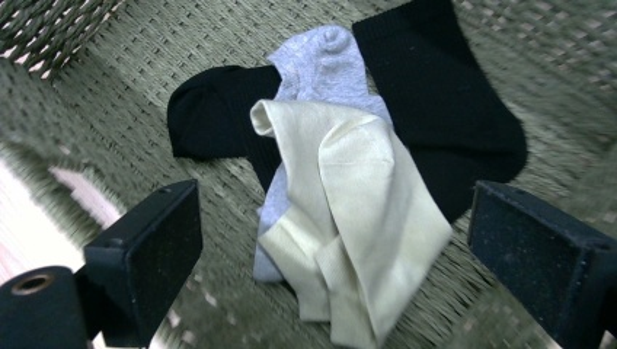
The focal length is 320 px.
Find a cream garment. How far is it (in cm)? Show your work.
Pixel: (354, 243)
Edges: (280, 101), (399, 315)
Span in pixels = sqrt((399 - 280)**2 + (315 - 101)**2) = 245 px
Real span ~ 14.2 cm
Distance = focal length * real span / span in pixels = 320 * 14.2 / 245 = 18.5 cm
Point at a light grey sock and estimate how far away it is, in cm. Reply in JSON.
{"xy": [317, 61], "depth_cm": 22.5}
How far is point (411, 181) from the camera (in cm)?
20.5
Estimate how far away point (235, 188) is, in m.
0.238
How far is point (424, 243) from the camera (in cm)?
19.8
